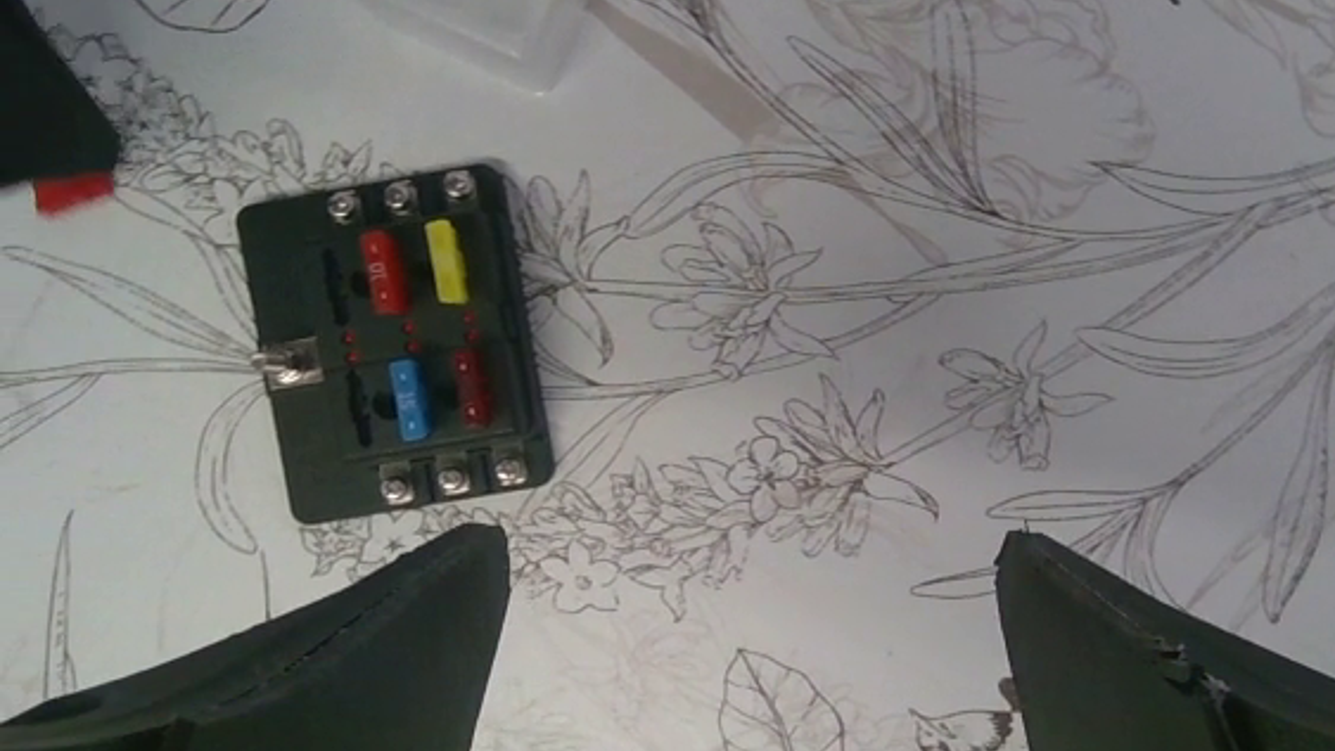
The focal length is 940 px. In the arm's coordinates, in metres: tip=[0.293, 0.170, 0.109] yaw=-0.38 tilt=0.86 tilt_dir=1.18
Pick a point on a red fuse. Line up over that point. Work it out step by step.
Red fuse: pixel (382, 249)
Going straight down, the gripper lands at: (743, 500)
Gap right in the image ≈ -0.083 m
Gap up in the image ≈ 0.062 m
Image right, in the arm's axes = (cos(yaw), sin(yaw)) = (cos(-0.38), sin(-0.38)) = (0.929, -0.371)
Image up, in the arm's axes = (-sin(yaw), cos(yaw)) = (0.371, 0.929)
Move = gap right × image right + gap up × image up = -0.083 × (0.929, -0.371) + 0.062 × (0.371, 0.929) = (-0.054, 0.088) m
Target = tip + move = (0.293, 0.170) + (-0.054, 0.088) = (0.239, 0.258) m
Distance to move = √((-0.054)² + 0.088²) = 0.103 m
Lined up before the move (within 0.02 m)? 0.103 ≥ 0.02, so no
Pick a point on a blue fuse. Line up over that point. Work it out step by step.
Blue fuse: pixel (413, 411)
Going straight down, the gripper lands at: (743, 500)
Gap right in the image ≈ -0.077 m
Gap up in the image ≈ 0.024 m
Image right, in the arm's axes = (cos(yaw), sin(yaw)) = (cos(-0.38), sin(-0.38)) = (0.929, -0.371)
Image up, in the arm's axes = (-sin(yaw), cos(yaw)) = (0.371, 0.929)
Move = gap right × image right + gap up × image up = -0.077 × (0.929, -0.371) + 0.024 × (0.371, 0.929) = (-0.063, 0.051) m
Target = tip + move = (0.293, 0.170) + (-0.063, 0.051) = (0.230, 0.221) m
Distance to move = √((-0.063)² + 0.051²) = 0.081 m
Lined up before the move (within 0.02 m)? 0.081 ≥ 0.02, so no
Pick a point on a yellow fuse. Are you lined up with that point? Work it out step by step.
Yellow fuse: pixel (451, 278)
Going straight down, the gripper lands at: (743, 500)
Gap right in the image ≈ -0.067 m
Gap up in the image ≈ 0.055 m
Image right, in the arm's axes = (cos(yaw), sin(yaw)) = (cos(-0.38), sin(-0.38)) = (0.929, -0.371)
Image up, in the arm's axes = (-sin(yaw), cos(yaw)) = (0.371, 0.929)
Move = gap right × image right + gap up × image up = -0.067 × (0.929, -0.371) + 0.055 × (0.371, 0.929) = (-0.042, 0.076) m
Target = tip + move = (0.293, 0.170) + (-0.042, 0.076) = (0.251, 0.246) m
Distance to move = √((-0.042)² + 0.076²) = 0.087 m
Lined up (within 0.02 m)? 0.087 ≥ 0.02, so no
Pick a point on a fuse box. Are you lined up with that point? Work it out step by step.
Fuse box: pixel (397, 368)
Going straight down, the gripper lands at: (743, 500)
Gap right in the image ≈ -0.081 m
Gap up in the image ≈ 0.033 m
Image right, in the arm's axes = (cos(yaw), sin(yaw)) = (cos(-0.38), sin(-0.38)) = (0.929, -0.371)
Image up, in the arm's axes = (-sin(yaw), cos(yaw)) = (0.371, 0.929)
Move = gap right × image right + gap up × image up = -0.081 × (0.929, -0.371) + 0.033 × (0.371, 0.929) = (-0.063, 0.061) m
Target = tip + move = (0.293, 0.170) + (-0.063, 0.061) = (0.230, 0.231) m
Distance to move = √((-0.063)² + 0.061²) = 0.088 m
Lined up (within 0.02 m)? 0.088 ≥ 0.02, so no
